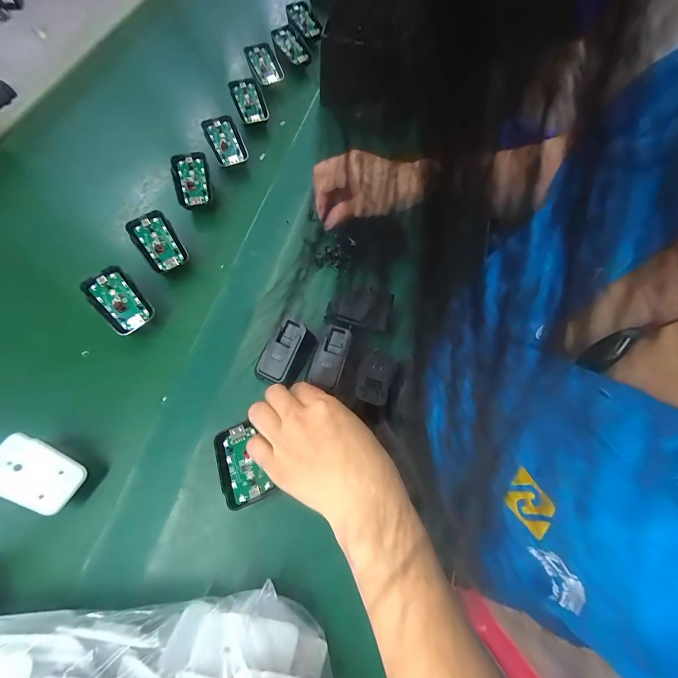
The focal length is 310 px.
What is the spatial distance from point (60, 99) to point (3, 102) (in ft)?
0.274

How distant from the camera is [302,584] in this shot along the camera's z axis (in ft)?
0.861

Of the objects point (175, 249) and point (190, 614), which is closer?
point (190, 614)

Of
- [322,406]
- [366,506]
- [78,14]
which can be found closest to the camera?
[366,506]

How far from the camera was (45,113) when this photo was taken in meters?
0.466

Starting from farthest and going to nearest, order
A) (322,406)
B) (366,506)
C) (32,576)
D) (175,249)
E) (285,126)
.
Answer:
1. (285,126)
2. (175,249)
3. (32,576)
4. (322,406)
5. (366,506)

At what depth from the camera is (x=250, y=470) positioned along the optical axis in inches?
10.39

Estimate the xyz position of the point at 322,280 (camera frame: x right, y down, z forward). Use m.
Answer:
(-0.020, -0.070, 0.376)

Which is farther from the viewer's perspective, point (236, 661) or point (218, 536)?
point (218, 536)

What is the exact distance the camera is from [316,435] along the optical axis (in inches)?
8.26

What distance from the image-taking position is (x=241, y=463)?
10.62 inches

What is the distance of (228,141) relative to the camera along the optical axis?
1.382 ft

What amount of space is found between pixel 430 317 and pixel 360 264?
0.106 m

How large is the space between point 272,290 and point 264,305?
0.067 ft

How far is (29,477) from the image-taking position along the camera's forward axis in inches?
10.08

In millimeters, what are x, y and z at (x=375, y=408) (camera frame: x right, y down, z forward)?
(34, 64, 287)

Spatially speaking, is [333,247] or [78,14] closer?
[333,247]

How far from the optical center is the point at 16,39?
58.4 centimetres

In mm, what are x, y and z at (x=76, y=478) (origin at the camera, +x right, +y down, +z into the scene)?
(-223, 119, 265)

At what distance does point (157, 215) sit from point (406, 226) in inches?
11.31

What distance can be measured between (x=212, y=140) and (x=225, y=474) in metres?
0.418

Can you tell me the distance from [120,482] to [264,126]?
0.487 m

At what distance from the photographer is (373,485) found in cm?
19.6
